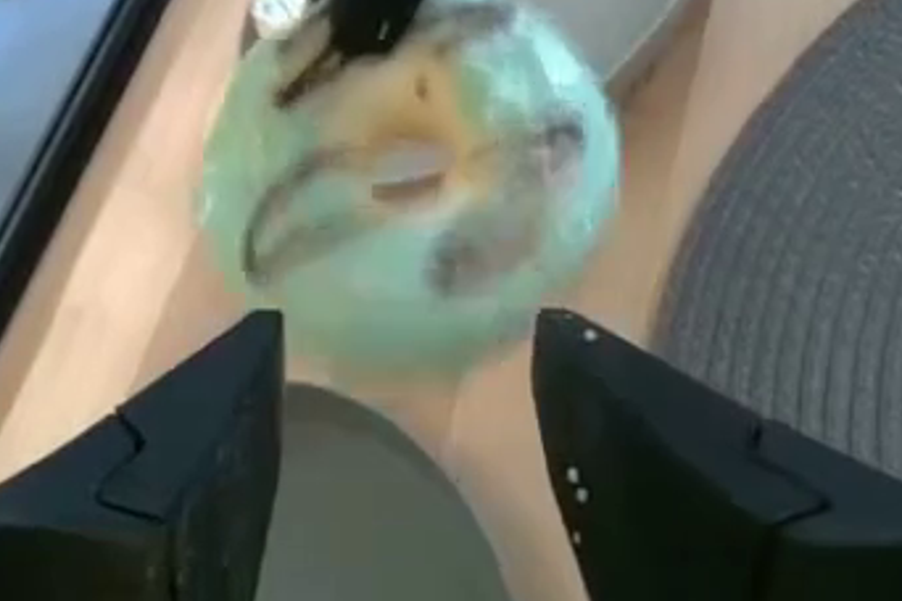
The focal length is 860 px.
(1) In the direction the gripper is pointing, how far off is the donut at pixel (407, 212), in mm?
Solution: 44 millimetres
